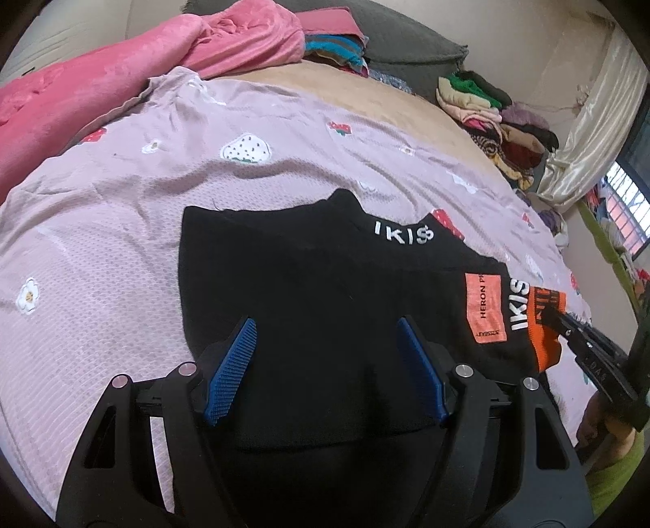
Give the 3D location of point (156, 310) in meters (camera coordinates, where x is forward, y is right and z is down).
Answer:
(0.143, -0.117, 0.036)

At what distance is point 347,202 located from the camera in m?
0.24

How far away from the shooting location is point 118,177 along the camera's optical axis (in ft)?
0.56

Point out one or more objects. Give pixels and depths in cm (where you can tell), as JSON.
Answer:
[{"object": "black sweater", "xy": [305, 276], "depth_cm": 17.8}, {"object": "pink blanket", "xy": [101, 94]}]

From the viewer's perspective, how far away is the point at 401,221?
295 mm

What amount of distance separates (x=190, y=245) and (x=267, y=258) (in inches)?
2.25

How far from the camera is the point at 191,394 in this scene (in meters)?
0.06

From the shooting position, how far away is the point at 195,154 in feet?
0.81

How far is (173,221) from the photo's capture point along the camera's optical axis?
18.3 centimetres

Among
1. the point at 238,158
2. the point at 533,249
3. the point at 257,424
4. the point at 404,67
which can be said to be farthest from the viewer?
the point at 404,67

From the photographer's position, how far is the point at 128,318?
0.13 meters

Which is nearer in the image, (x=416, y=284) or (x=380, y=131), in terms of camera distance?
(x=416, y=284)

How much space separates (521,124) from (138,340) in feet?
6.96

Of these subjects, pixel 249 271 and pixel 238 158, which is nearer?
pixel 249 271

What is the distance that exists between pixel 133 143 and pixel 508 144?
6.411 ft

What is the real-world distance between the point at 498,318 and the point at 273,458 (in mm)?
215

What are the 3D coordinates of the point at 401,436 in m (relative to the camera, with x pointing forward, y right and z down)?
(0.132, 0.052, 0.119)

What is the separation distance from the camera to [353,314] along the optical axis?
0.17 meters
